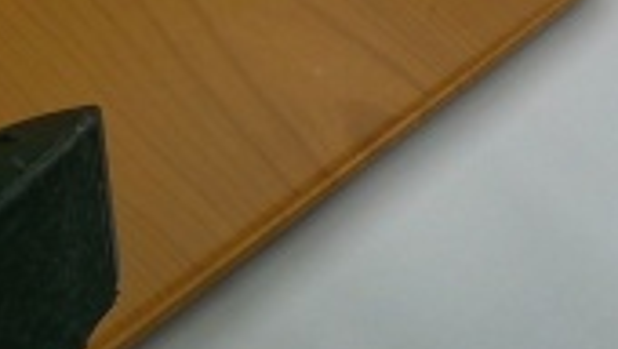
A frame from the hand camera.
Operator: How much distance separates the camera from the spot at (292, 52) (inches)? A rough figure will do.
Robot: Looks like 9 in.
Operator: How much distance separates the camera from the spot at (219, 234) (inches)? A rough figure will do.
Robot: Looks like 8 in.
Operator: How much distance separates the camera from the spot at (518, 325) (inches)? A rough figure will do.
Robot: Looks like 8 in.
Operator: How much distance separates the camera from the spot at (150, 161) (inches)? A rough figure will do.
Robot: Looks like 8 in.
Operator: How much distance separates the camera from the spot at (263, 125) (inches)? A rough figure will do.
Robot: Looks like 9 in.
